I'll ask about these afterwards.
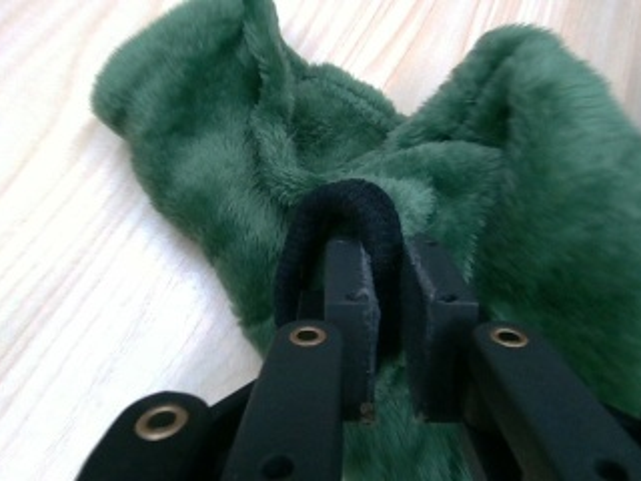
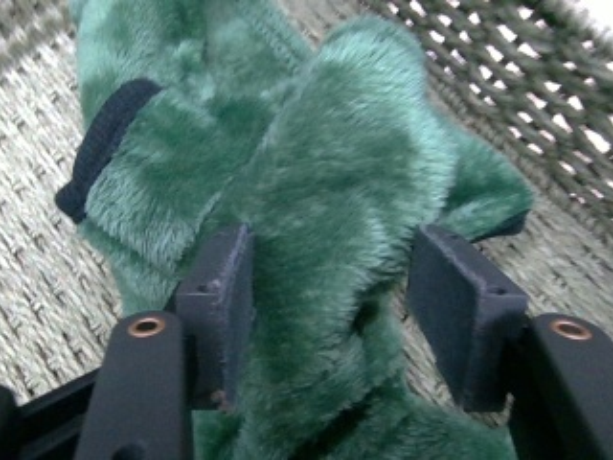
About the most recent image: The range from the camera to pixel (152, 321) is 2.7 in.
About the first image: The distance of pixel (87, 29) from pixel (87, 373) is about 5.6 in.
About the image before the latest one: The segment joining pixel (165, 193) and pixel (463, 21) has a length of 6.5 in.
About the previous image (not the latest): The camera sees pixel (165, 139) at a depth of 5.7 in.
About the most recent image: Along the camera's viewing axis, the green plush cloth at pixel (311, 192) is 4.3 in out.
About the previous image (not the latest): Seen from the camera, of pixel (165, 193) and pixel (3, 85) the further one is pixel (3, 85).
